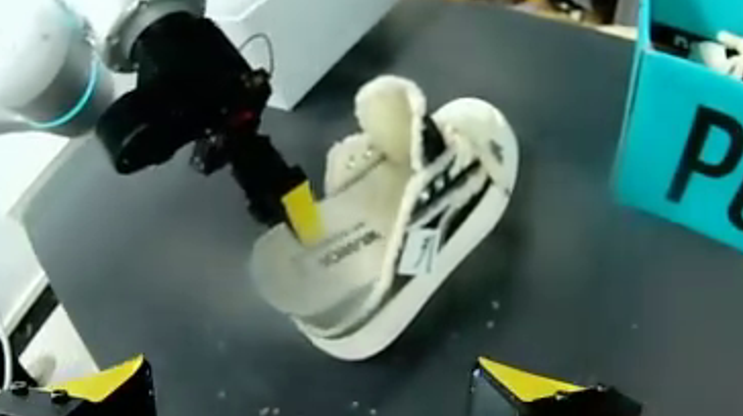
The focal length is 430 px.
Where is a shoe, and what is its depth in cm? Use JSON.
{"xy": [419, 186], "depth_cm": 27.1}
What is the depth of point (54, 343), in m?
1.47
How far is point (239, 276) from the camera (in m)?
0.41
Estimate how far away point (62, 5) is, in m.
0.28
